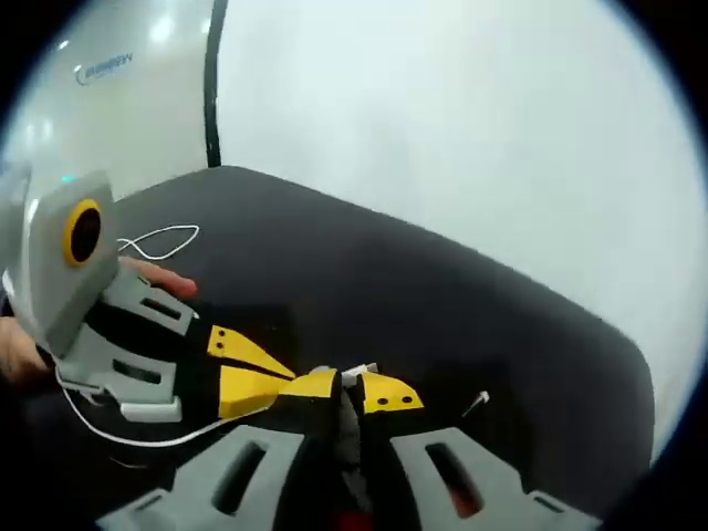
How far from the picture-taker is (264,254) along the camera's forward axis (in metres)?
0.235

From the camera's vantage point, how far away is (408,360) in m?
0.142

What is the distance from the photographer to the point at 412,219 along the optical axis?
320 millimetres

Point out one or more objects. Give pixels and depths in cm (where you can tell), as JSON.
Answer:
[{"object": "small white connector", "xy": [480, 401], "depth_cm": 11.3}, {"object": "dark tabletop", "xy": [465, 321], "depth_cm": 17.1}, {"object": "thin white cable", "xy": [153, 445]}]

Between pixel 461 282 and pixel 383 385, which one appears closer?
pixel 383 385

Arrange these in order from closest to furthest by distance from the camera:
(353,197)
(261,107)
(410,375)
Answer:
(410,375) → (353,197) → (261,107)

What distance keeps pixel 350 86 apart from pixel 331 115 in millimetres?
63

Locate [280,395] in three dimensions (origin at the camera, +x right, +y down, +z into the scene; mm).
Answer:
(-27, 50, 78)

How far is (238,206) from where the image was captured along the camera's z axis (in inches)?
13.74

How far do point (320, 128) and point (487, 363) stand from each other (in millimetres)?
412

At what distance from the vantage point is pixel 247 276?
20.4cm

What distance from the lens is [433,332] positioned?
16.2 centimetres

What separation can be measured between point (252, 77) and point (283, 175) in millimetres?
303

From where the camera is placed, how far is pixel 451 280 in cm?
21.5

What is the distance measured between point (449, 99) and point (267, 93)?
420 millimetres

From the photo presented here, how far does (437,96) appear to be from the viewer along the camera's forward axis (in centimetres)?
21.6

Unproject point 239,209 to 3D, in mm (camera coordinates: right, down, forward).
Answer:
(-178, -89, 337)

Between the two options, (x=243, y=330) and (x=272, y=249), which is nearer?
(x=243, y=330)
